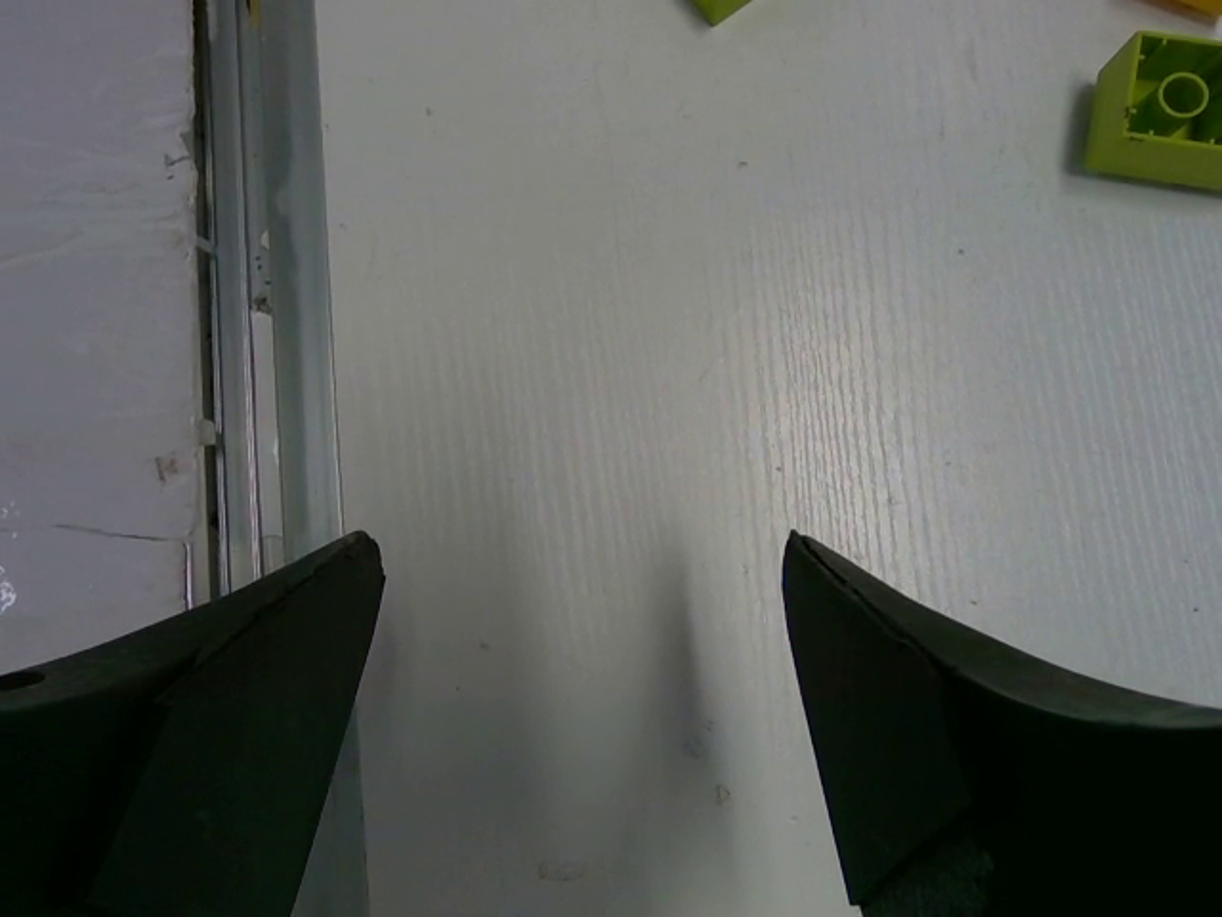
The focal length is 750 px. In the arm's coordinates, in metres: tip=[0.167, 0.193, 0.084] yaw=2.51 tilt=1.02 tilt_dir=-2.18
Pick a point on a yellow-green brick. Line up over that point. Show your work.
Yellow-green brick: pixel (1156, 123)
Where the gripper would land: (598, 558)
Offset right in the picture ≈ 0.161 m
Offset up in the picture ≈ 0.125 m
Picture right, in the arm's axes = (cos(yaw), sin(yaw)) = (cos(2.51), sin(2.51)) = (-0.807, 0.590)
Picture up, in the arm's axes = (-sin(yaw), cos(yaw)) = (-0.590, -0.807)
Move = offset right × picture right + offset up × picture up = 0.161 × (-0.807, 0.590) + 0.125 × (-0.590, -0.807) = (-0.204, -0.006) m
Target = tip + move = (0.167, 0.193) + (-0.204, -0.006) = (-0.037, 0.187) m
Length of the move = √((-0.204)² + (-0.006)²) = 0.204 m
Already lined up (within 0.02 m)? 0.204 ≥ 0.02, so no
